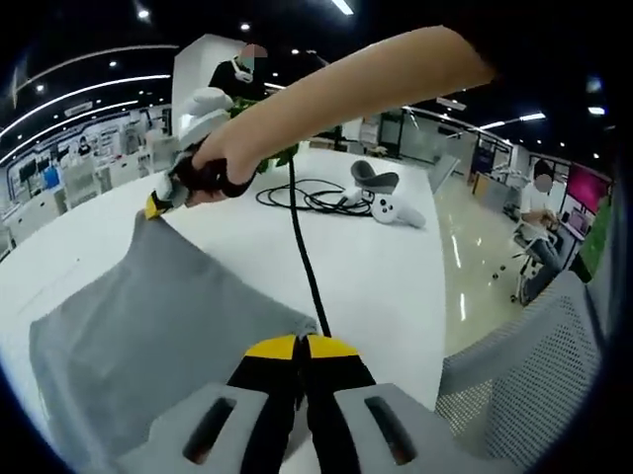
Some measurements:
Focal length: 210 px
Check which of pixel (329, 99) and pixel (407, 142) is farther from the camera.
pixel (407, 142)
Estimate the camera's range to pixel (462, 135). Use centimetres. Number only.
448.3
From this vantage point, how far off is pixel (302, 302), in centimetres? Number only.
24.6
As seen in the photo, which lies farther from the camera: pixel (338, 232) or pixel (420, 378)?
pixel (338, 232)
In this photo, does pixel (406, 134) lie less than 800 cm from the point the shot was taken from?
Yes
